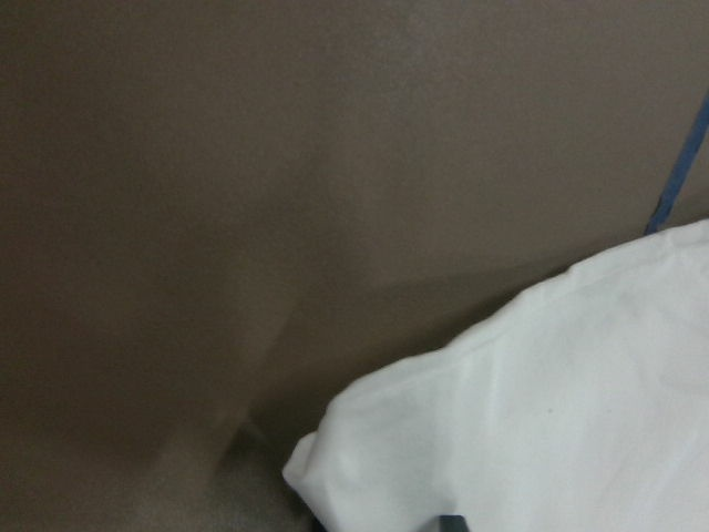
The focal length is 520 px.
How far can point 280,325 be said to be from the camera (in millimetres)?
146

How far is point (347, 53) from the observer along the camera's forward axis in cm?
14.1

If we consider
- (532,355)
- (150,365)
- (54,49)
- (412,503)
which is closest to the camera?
(54,49)

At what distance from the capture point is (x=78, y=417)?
0.414 ft

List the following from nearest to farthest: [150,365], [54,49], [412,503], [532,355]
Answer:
[54,49] → [150,365] → [412,503] → [532,355]

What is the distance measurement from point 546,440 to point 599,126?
11.4 cm

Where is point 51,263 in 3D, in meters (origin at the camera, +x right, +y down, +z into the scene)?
(-0.070, -0.001, 0.118)

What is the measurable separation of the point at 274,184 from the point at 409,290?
5.5 centimetres

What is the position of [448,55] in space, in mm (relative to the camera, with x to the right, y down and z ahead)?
(28, -64, 155)

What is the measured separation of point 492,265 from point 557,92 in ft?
0.21

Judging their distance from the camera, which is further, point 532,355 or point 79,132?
point 532,355

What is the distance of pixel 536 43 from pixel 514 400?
11.8 centimetres

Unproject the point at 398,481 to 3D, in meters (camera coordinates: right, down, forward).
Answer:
(0.013, 0.063, 0.152)

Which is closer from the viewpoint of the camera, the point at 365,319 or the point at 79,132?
the point at 79,132

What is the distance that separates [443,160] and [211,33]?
0.08 m

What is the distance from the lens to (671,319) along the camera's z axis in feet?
0.69

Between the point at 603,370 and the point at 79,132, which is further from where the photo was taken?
the point at 603,370

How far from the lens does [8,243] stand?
0.373 feet

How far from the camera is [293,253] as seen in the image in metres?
0.14

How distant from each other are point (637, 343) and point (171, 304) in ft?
0.57

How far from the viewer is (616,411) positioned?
198 millimetres

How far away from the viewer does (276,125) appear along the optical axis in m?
0.14

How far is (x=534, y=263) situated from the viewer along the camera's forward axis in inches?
7.26
